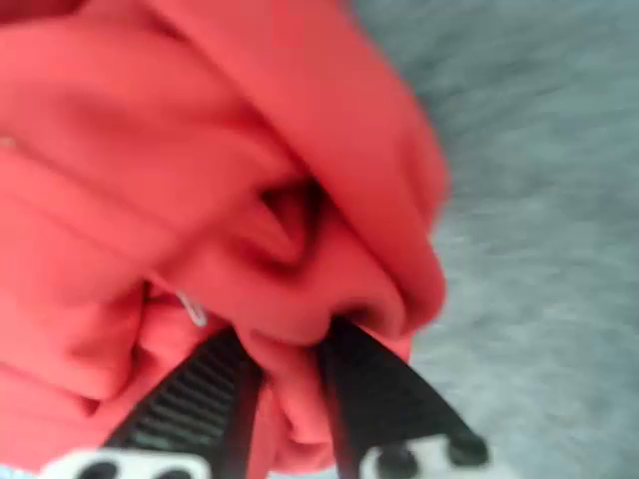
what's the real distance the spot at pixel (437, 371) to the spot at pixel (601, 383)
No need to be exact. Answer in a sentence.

The distance separating the spot at pixel (437, 371) and the spot at pixel (601, 383) is roughly 0.06 metres.

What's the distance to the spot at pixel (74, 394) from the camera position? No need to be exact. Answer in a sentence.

The spot at pixel (74, 394) has a depth from the camera of 0.12 metres.

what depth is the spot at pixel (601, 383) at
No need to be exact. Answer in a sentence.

Seen from the camera, the spot at pixel (601, 383) lies at a depth of 0.17 metres.

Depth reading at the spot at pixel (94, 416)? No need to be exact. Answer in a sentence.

Measured from the camera, the spot at pixel (94, 416) is 0.12 metres away.

